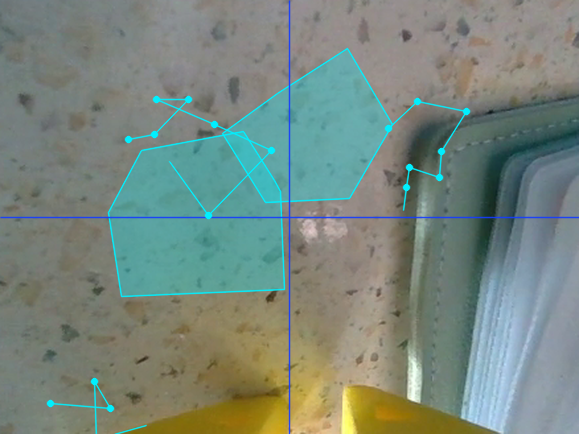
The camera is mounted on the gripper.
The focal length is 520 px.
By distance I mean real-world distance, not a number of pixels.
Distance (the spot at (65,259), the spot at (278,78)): 3.4 cm
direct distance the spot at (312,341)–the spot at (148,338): 2.8 cm
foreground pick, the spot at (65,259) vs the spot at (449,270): the spot at (65,259)
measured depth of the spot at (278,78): 6.5 cm
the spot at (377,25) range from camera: 6.8 cm
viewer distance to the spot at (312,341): 8.6 cm
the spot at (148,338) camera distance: 7.2 cm
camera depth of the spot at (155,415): 7.8 cm
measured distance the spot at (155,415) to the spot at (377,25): 6.5 cm
